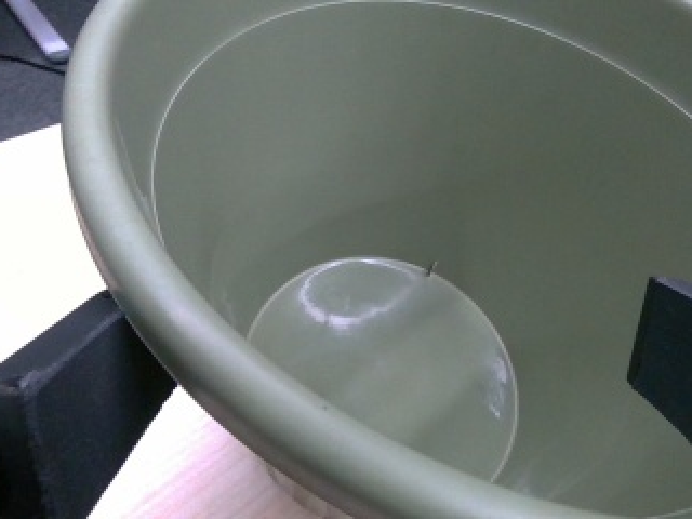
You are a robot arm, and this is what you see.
estimated depth of the point at x=145, y=446:
237mm
the point at x=87, y=264-the point at x=122, y=232 closer to camera:
the point at x=122, y=232
distance from the point at x=191, y=316 to the point at x=87, y=264:
269mm
further back: the point at x=219, y=347 or the point at x=559, y=46:
the point at x=559, y=46
